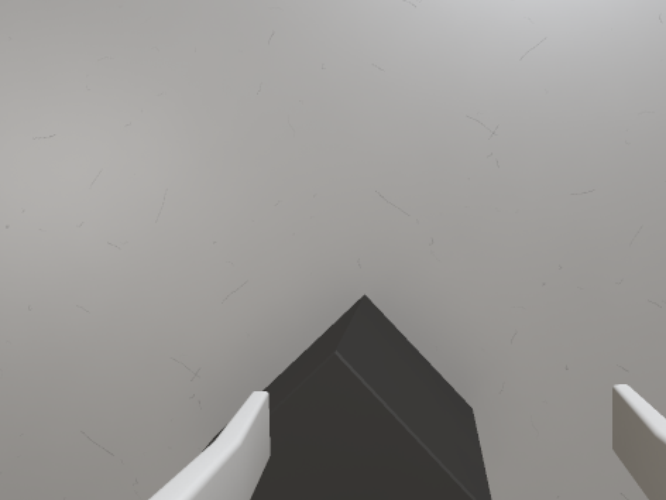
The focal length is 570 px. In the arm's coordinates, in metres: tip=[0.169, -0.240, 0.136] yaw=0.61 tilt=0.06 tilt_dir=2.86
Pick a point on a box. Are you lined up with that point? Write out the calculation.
Box: at (368, 432)
Where the gripper would land: (434, 316)
Offset right in the picture ≈ -0.025 m
Offset up in the picture ≈ -0.017 m
Picture right, in the arm's axes = (cos(yaw), sin(yaw)) = (cos(0.61), sin(0.61)) = (0.820, 0.573)
Picture up, in the arm's axes = (-sin(yaw), cos(yaw)) = (-0.573, 0.820)
Move = offset right × picture right + offset up × picture up = -0.025 × (0.820, 0.573) + (-0.017) × (-0.573, 0.820) = (-0.011, -0.028) m
Target = tip + move = (0.169, -0.240) + (-0.011, -0.028) = (0.158, -0.268) m
Distance to move = √((-0.011)² + (-0.028)²) = 0.030 m
Lined up (within 0.02 m)? 0.030 ≥ 0.02, so no
